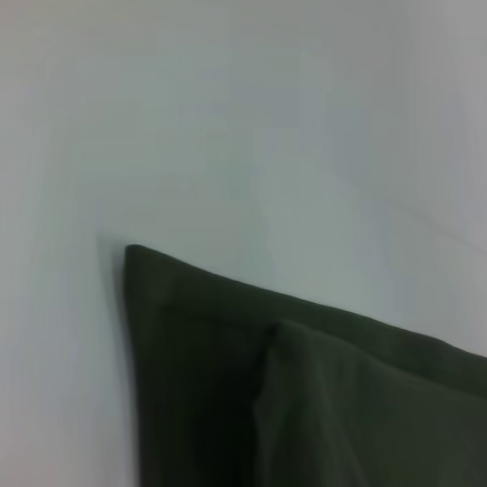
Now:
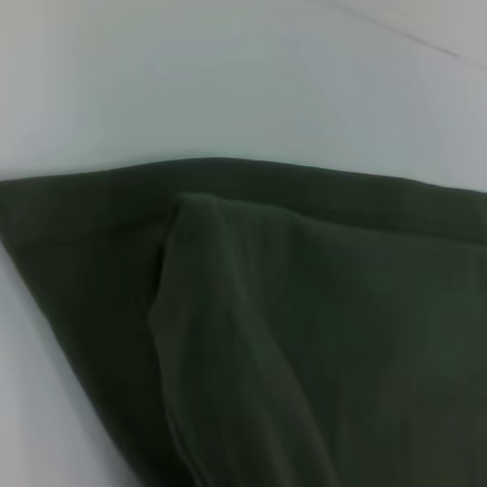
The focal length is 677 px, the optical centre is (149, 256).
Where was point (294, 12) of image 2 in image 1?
[346, 193]
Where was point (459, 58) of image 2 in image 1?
[472, 248]
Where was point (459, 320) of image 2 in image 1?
[477, 470]
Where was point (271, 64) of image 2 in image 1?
[329, 230]
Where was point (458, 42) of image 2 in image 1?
[471, 235]
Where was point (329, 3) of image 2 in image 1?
[372, 190]
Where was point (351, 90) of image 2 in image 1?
[389, 261]
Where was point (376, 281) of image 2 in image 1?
[410, 425]
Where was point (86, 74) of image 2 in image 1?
[194, 218]
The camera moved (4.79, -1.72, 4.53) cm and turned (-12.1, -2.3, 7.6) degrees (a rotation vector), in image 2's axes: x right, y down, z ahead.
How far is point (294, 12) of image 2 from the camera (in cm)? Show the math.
Match in image 1: (346, 193)
Lens distortion: small
Corrected for the turn = (346, 193) rotated by (12.1, 2.3, -7.6) degrees = (366, 13)
Shift in x = 366 - 294 = 72 px
Pixels from centre = 366 - 149 = 217 px
Depth = (focal length × move right - pixels from centre × move ahead) / shift = (677 × 4.79 - 217 × 4.53) / 72 = (3242.83 - 983.01) / 72 = 2259.82 / 72 = 31.4 cm
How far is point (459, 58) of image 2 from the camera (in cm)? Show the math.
Match in image 1: (472, 248)
Lens distortion: small
Corrected for the turn = (472, 248) rotated by (12.1, 2.3, -7.6) degrees = (503, 54)
Shift in x = 503 - 459 = 44 px
Pixels from centre = 503 - 149 = 354 px
Depth = (focal length × move right - pixels from centre × move ahead) / shift = (677 × 4.79 - 354 × 4.53) / 44 = (3242.83 - 1603.62) / 44 = 1639.21 / 44 = 37.3 cm
